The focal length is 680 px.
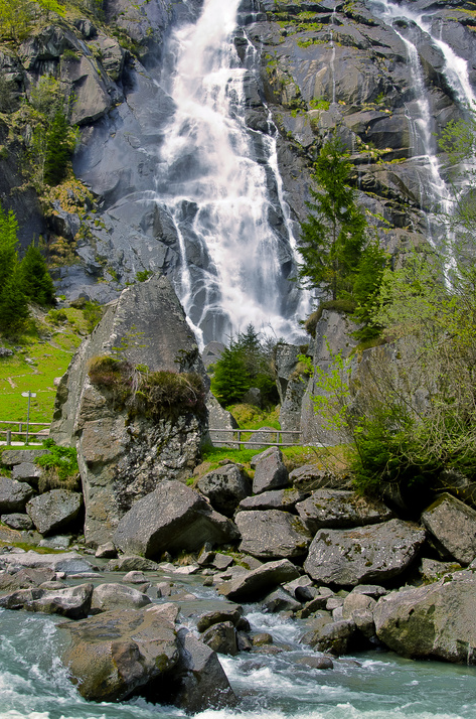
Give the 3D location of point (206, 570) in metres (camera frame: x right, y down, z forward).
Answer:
(-0.68, 4.58, 14.91)

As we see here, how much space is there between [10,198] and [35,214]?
2.51m

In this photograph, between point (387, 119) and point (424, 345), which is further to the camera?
point (387, 119)

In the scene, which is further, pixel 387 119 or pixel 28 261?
pixel 387 119

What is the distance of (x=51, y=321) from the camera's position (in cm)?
4587

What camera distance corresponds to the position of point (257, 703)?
8012 mm

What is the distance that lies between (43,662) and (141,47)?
74.2 metres

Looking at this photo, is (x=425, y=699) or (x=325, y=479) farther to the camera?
(x=325, y=479)

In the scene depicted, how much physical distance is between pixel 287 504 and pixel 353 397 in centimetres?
321

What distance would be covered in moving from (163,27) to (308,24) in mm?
16162

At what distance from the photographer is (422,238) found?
53.9 meters

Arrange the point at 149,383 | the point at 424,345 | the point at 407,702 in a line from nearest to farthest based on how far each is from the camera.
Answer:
the point at 407,702, the point at 424,345, the point at 149,383

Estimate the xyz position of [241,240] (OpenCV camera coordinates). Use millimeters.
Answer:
(249, -9581, 53907)

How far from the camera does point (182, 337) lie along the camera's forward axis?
2134cm

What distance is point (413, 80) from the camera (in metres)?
66.3

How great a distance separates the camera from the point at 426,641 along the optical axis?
32.9 feet

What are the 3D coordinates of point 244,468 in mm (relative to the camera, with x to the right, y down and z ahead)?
(167, 2953, 18478)

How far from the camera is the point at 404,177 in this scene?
59326 millimetres

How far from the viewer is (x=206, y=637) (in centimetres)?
988

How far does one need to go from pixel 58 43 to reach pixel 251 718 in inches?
2657

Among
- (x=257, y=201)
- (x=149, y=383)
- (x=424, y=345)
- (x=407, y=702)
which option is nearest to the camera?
(x=407, y=702)

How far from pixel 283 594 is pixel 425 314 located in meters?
6.77

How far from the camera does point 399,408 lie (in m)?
15.4
